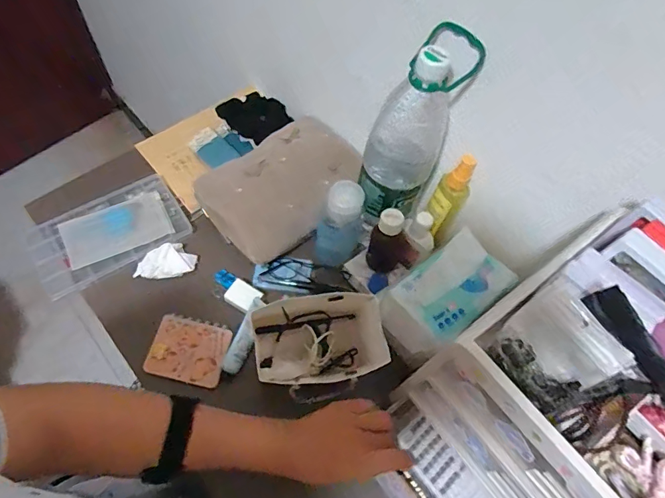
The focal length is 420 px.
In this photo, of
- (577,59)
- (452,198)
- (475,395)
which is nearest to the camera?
(475,395)

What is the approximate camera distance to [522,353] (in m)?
0.331

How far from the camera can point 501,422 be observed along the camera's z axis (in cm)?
37.3

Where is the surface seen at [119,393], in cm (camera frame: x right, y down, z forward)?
(-19.2, 13.0, 36.7)

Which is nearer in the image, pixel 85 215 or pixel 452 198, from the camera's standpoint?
pixel 452 198

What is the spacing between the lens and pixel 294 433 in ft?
1.389

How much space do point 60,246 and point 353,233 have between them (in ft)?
1.447

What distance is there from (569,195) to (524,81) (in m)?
0.204

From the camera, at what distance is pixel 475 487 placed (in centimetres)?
49.4

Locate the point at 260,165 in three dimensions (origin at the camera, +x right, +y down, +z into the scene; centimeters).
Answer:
(-11.1, -12.6, 62.7)

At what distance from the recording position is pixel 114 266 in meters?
0.601

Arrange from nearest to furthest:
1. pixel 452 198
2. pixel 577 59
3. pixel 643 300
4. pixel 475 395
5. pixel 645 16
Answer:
pixel 643 300 → pixel 475 395 → pixel 452 198 → pixel 645 16 → pixel 577 59

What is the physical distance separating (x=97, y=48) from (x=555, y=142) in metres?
0.703

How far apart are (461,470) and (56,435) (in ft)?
1.390

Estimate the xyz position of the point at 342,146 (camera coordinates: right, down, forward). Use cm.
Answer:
(1.3, -16.0, 66.3)

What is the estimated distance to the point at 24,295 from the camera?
1.340m

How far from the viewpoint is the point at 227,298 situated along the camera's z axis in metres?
0.596

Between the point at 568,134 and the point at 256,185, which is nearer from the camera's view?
the point at 256,185

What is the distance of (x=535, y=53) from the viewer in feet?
2.208

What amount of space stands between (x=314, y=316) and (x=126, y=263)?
0.296 meters

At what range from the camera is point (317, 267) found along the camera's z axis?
2.120 ft

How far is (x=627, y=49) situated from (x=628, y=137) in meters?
0.129

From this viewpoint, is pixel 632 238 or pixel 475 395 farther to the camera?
pixel 475 395
